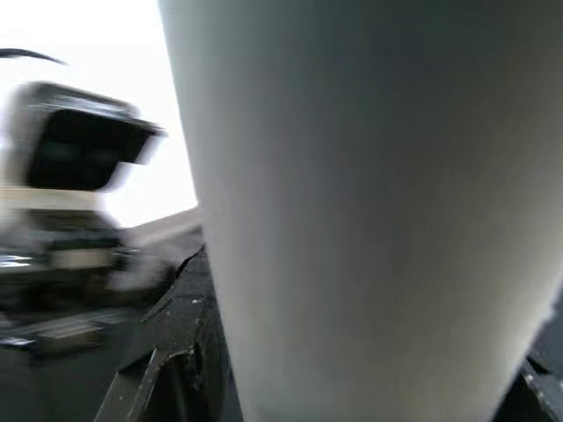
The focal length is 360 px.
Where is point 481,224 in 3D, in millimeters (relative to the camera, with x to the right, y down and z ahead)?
(24, 2, 42)

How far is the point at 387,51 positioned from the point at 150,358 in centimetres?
5.9

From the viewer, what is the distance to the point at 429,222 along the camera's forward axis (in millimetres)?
42

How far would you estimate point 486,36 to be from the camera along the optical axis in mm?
34

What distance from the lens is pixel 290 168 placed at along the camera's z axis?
0.136 ft

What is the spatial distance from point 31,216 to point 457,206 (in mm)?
154

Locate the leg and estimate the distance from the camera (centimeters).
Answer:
(352, 212), 4.2 centimeters

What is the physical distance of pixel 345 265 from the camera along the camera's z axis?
45mm

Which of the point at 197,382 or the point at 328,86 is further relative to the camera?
the point at 197,382

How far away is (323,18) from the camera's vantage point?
3.5 centimetres

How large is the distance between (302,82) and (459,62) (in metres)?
0.02

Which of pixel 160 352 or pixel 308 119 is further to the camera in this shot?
pixel 160 352

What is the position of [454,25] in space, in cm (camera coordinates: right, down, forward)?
(1.7, -1.8, 3.4)

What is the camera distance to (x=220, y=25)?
38mm

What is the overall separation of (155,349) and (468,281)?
0.05 m

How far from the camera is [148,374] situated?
2.32 inches

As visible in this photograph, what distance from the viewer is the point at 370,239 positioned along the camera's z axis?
4.2cm
